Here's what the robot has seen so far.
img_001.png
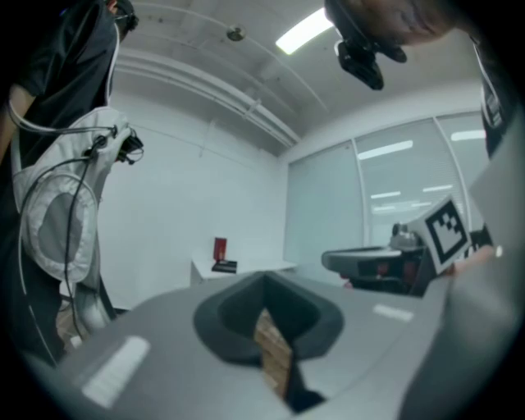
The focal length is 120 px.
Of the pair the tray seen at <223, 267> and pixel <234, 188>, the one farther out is pixel <234, 188>.
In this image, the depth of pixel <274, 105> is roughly 2.01 meters.
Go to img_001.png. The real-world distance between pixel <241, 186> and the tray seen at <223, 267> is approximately 1.15 meters.
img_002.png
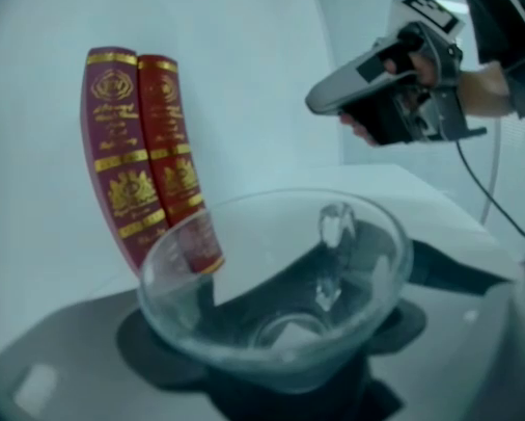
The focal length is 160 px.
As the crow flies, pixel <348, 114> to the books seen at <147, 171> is 0.21 meters.
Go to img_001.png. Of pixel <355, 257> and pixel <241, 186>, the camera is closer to pixel <355, 257>.
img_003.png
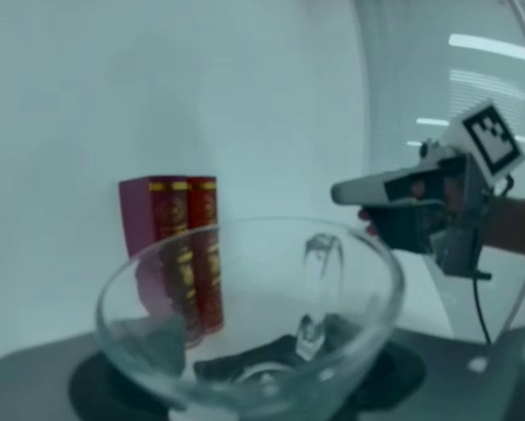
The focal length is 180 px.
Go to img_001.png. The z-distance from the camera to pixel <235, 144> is 1.78 meters.
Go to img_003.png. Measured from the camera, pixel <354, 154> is 0.90 meters away.
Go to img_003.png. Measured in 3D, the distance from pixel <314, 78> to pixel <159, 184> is 1.12 meters.
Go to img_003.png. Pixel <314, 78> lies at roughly 0.93 meters from the camera.
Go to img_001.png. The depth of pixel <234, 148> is 1.77 meters.
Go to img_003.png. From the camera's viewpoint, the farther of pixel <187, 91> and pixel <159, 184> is pixel <187, 91>.
